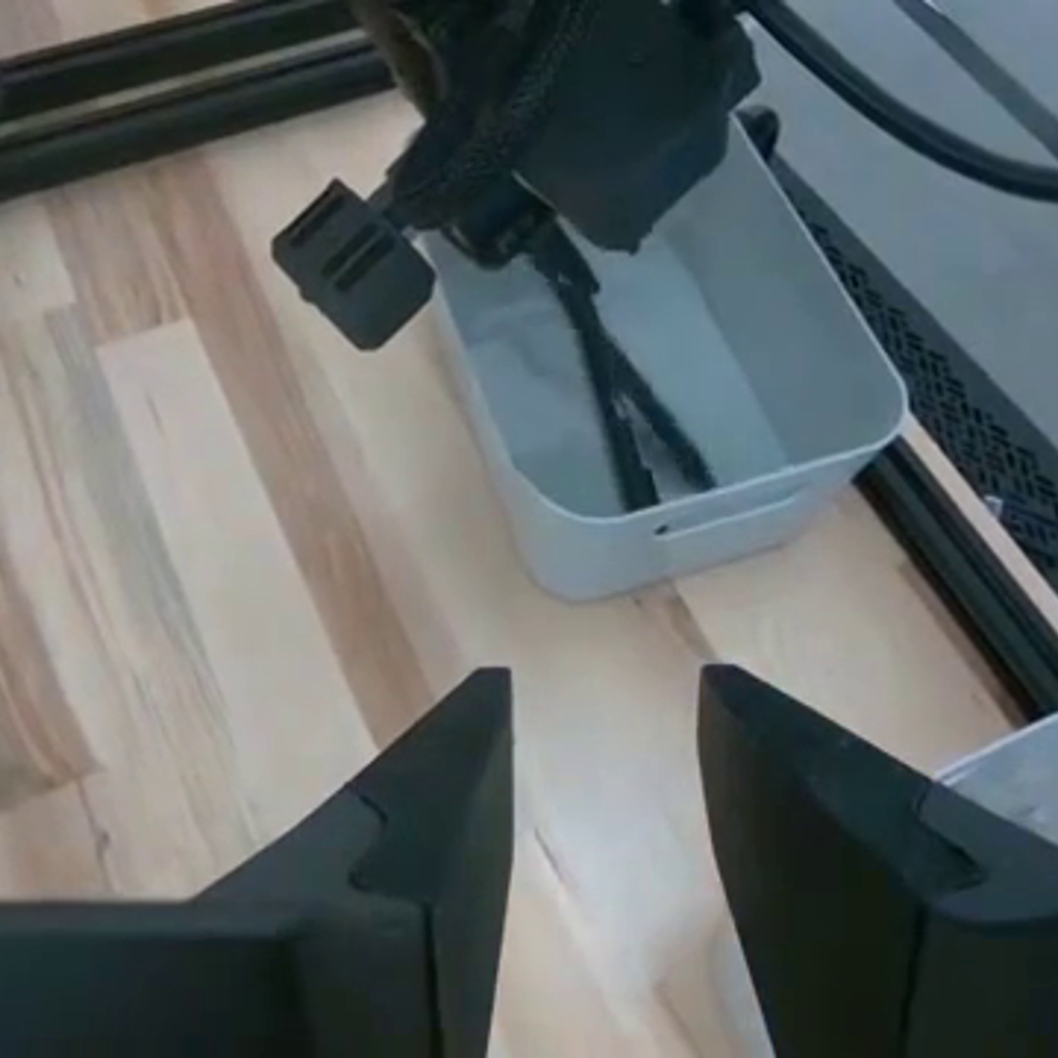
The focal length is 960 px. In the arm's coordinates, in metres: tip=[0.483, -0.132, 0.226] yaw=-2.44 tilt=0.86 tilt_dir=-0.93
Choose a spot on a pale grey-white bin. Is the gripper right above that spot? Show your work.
Pale grey-white bin: at (730, 312)
Where the gripper would land: (505, 928)
Offset right in the image ≈ 0.100 m
Offset up in the image ≈ 0.256 m
Image right, in the arm's axes = (cos(yaw), sin(yaw)) = (cos(-2.44), sin(-2.44)) = (-0.764, -0.645)
Image up, in the arm's axes = (-sin(yaw), cos(yaw)) = (0.645, -0.764)
Move = offset right × image right + offset up × image up = 0.100 × (-0.764, -0.645) + 0.256 × (0.645, -0.764) = (0.089, -0.260) m
Target = tip + move = (0.483, -0.132) + (0.089, -0.260) = (0.572, -0.392) m
Distance to move = √(0.089² + (-0.260)²) = 0.275 m
Lined up (within 0.02 m)? 0.275 ≥ 0.02, so no
